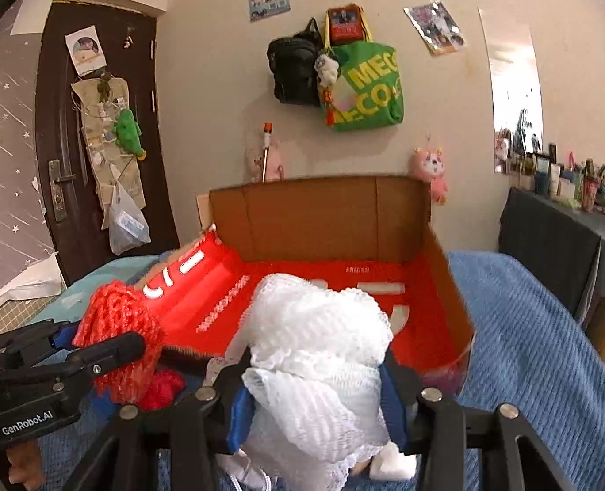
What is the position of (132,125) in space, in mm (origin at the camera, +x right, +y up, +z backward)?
(-800, 584, -1002)

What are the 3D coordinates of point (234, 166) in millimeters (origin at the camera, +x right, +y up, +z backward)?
(-342, 403, -1301)

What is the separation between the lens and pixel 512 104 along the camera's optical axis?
2.745ft

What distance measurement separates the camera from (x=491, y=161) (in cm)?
97.3

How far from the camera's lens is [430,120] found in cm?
99.3

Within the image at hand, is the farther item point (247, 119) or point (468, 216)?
point (247, 119)

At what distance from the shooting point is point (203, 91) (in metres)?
1.18

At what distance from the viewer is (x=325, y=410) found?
71 millimetres

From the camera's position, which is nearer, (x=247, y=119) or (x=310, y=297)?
(x=310, y=297)

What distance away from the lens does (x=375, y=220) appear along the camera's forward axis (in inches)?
15.33

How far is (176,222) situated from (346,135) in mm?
1089

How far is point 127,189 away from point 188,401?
4.489ft

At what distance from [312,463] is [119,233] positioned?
48.48 inches

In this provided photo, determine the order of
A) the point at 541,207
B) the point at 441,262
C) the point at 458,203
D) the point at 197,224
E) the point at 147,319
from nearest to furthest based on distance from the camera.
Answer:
the point at 147,319, the point at 441,262, the point at 541,207, the point at 458,203, the point at 197,224

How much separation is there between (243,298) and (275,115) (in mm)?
1050

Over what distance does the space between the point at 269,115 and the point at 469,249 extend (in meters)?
1.15

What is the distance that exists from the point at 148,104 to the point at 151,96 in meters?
0.07

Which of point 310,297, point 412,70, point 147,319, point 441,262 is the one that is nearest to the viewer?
point 310,297

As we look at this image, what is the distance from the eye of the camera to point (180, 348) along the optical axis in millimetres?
209

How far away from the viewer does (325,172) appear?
1.20 m

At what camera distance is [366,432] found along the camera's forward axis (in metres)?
0.07

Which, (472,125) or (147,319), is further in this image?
(472,125)

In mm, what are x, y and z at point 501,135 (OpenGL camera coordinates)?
(881, 535, -912)
